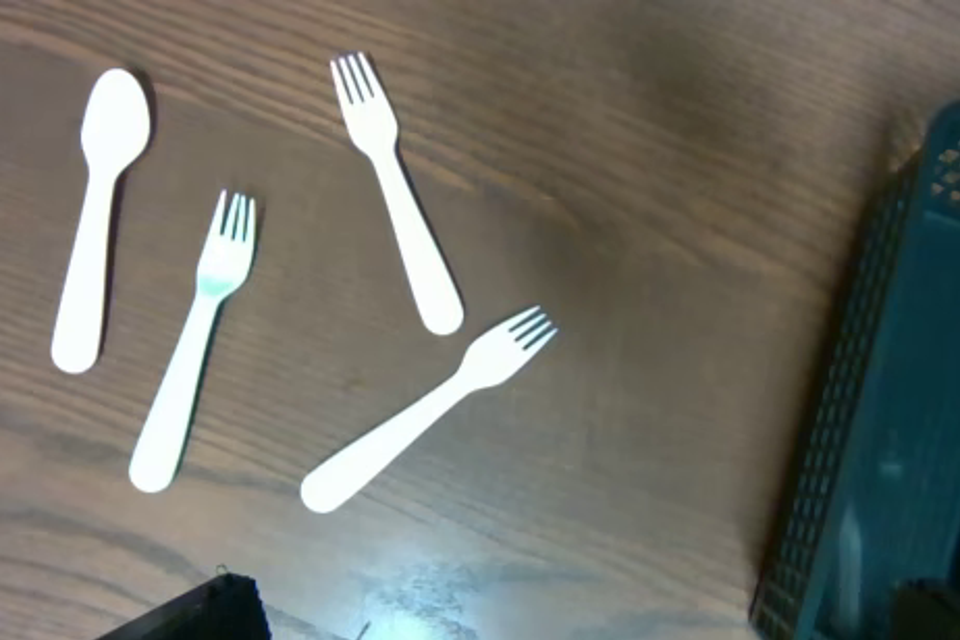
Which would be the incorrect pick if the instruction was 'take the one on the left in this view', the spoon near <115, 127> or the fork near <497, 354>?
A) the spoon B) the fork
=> B
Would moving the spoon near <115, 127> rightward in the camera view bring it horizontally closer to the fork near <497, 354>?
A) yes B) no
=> A
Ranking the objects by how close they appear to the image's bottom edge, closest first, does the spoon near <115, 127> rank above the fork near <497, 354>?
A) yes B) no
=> B
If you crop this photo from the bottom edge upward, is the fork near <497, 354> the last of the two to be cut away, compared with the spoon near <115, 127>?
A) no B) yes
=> A
